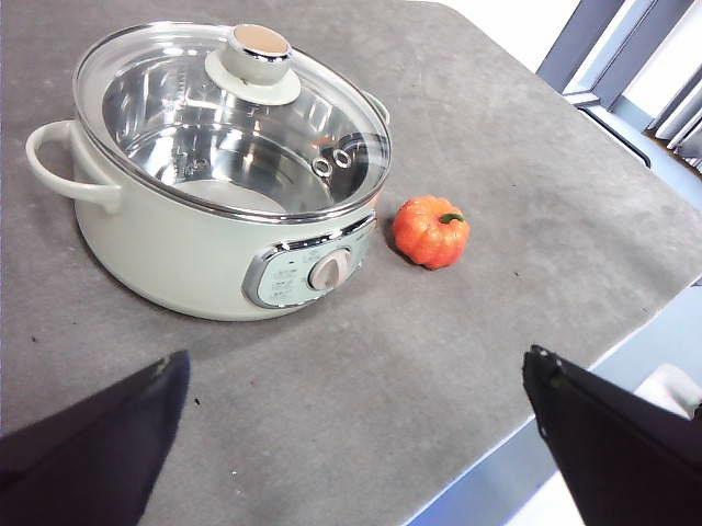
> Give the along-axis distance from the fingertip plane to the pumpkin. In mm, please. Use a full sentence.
Depth-wise, along the approach, the pumpkin lies in front of the fingers by 379 millimeters.
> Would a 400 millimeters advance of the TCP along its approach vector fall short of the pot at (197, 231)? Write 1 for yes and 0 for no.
0
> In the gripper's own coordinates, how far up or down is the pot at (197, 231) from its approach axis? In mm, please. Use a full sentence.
The up/down offset of the pot at (197, 231) from the tool axis, in the gripper's own frame, is 22 millimeters down.
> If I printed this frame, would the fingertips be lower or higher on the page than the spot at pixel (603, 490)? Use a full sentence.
In the frame, the fingertips appear higher than the spot at pixel (603, 490).
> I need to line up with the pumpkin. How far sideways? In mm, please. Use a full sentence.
The lateral move that lines the hand up with the pumpkin is 74 millimeters to the right.
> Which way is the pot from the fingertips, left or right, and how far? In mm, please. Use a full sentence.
The sideways correction needed to align the end effector with the pot is 105 millimeters to the left.
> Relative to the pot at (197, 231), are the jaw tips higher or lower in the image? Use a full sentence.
In the image, the jaw tips appear lower than the pot at (197, 231).
